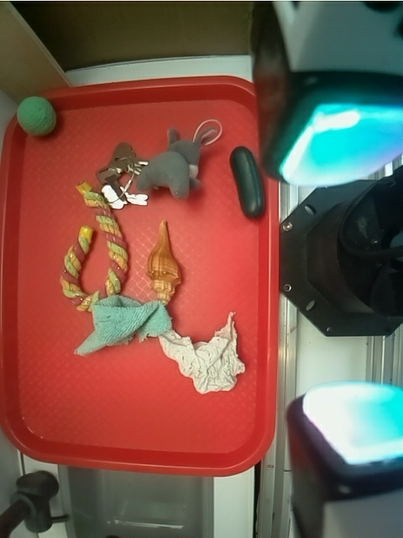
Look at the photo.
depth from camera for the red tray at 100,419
29.1 centimetres

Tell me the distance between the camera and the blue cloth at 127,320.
26.3 centimetres

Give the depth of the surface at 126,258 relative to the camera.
28.7 centimetres

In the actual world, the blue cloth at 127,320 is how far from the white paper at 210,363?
9.2 centimetres

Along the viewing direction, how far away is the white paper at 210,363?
27.6 centimetres

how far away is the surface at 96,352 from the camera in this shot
29.4 centimetres

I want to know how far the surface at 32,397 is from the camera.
29.9 centimetres

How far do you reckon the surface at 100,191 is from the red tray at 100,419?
24.5 centimetres

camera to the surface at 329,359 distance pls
28.6 centimetres

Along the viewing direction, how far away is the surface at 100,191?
29.7 centimetres

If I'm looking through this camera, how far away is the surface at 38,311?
29.6 centimetres

